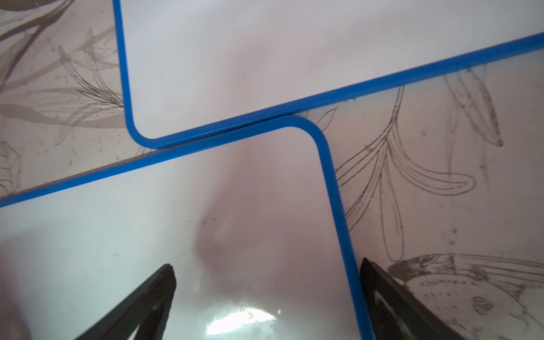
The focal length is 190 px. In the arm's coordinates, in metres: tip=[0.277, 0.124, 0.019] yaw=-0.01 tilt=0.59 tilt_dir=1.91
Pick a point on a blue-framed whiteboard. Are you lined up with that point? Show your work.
Blue-framed whiteboard: at (225, 65)
Going straight down, the gripper lands at: (273, 265)
Gap right in the image ≈ -0.029 m
Gap up in the image ≈ 0.112 m
Image right, in the arm's axes = (cos(yaw), sin(yaw)) = (cos(-0.01), sin(-0.01)) = (1.000, -0.010)
Image up, in the arm's axes = (-sin(yaw), cos(yaw)) = (0.010, 1.000)
Move = gap right × image right + gap up × image up = -0.029 × (1.000, -0.010) + 0.112 × (0.010, 1.000) = (-0.028, 0.112) m
Goal = tip + move = (0.277, 0.124) + (-0.028, 0.112) = (0.249, 0.236) m
Length of the move = √((-0.028)² + 0.112²) = 0.115 m
Lined up (within 0.02 m)? 0.115 ≥ 0.02, so no
